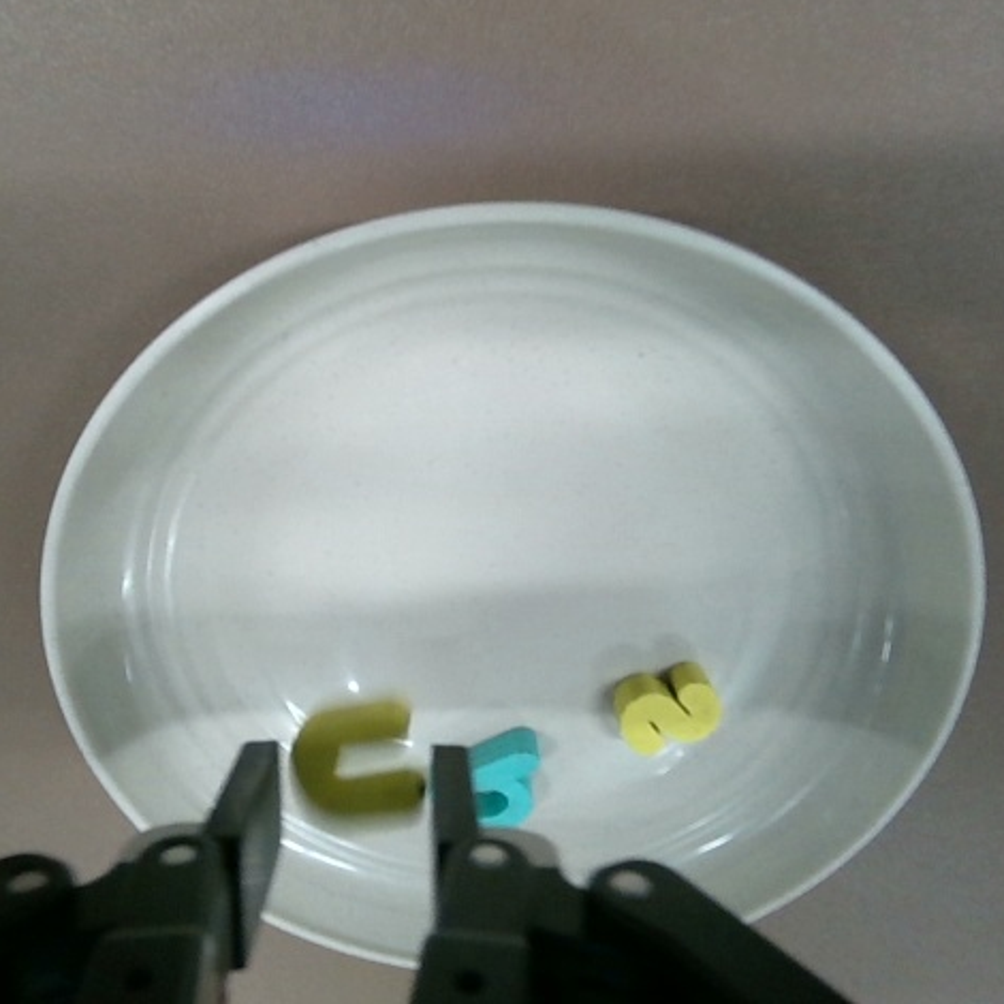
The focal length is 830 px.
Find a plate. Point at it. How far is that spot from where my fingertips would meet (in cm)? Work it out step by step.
Where the fingertips would meet: pixel (358, 795), depth ~ 16.4 cm
Plate: pixel (485, 460), depth ~ 18.0 cm
Forward = object depth - fingertip depth = 18.0 - 16.4 = 1.6 cm
Right of the fingertips ~ 2.7 cm
Down from the fingertips ~ -6.7 cm
Total distance = sqrt(forward**2 + right**2 + down**2) = sqrt(1.6**2 + 2.7**2 + (-6.7)**2) = 7.4 cm
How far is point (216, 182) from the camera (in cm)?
16.1
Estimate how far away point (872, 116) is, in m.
0.149
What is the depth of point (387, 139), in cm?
15.6
